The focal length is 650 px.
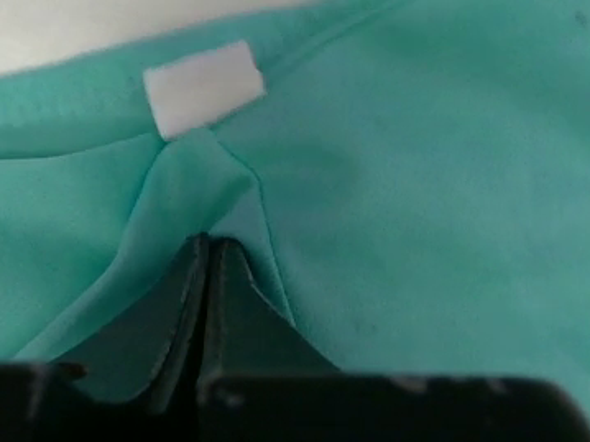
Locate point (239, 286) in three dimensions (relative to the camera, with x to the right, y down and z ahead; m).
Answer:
(-0.009, 0.011, 0.109)

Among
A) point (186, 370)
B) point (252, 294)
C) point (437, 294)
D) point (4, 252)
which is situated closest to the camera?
point (186, 370)

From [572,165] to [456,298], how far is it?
4.5 centimetres

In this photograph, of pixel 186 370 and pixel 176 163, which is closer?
pixel 186 370

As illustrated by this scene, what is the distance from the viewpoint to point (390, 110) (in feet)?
0.518

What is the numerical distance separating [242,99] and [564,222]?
89 mm

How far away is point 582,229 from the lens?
174mm

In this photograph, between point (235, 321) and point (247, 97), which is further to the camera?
point (247, 97)

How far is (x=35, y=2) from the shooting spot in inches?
5.67

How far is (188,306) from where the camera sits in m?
0.100

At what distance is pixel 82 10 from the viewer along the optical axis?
0.480 ft

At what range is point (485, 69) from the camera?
16.0 cm

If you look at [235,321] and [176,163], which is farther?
[176,163]

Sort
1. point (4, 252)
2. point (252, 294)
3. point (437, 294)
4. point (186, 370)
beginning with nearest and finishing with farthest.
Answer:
point (186, 370) < point (252, 294) < point (4, 252) < point (437, 294)

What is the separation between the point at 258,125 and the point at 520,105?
66 millimetres

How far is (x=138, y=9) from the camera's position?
14.9 centimetres

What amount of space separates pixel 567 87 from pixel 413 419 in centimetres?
15.3

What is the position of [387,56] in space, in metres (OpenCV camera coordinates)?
(0.022, -0.040, 0.156)

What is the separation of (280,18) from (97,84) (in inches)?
1.83

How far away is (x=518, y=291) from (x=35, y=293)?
122mm

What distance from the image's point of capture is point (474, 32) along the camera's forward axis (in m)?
0.157

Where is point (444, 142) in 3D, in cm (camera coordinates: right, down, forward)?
(3.6, -2.0, 16.1)

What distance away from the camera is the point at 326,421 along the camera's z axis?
0.032 m
